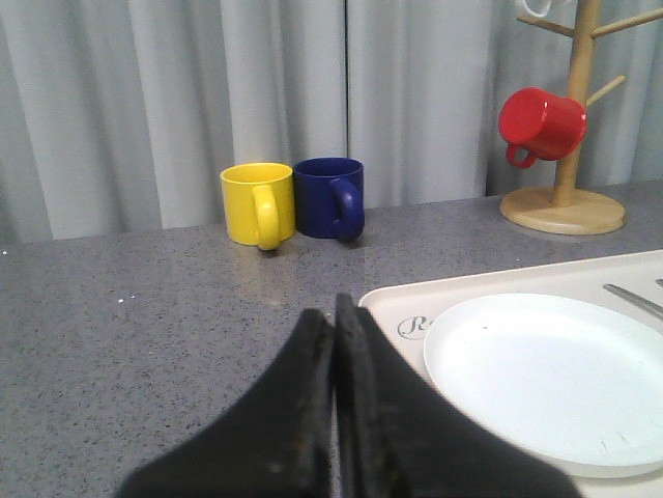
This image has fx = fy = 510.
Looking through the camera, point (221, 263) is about 22.7 inches away.
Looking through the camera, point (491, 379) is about 14.8 inches away.
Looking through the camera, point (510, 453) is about 2.4 inches away.
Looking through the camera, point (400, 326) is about 17.5 inches away.
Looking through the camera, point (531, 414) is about 13.4 inches away.
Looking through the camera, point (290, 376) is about 3.4 inches away.
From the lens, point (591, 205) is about 26.1 inches away.
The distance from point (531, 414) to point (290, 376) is 12.2 inches.
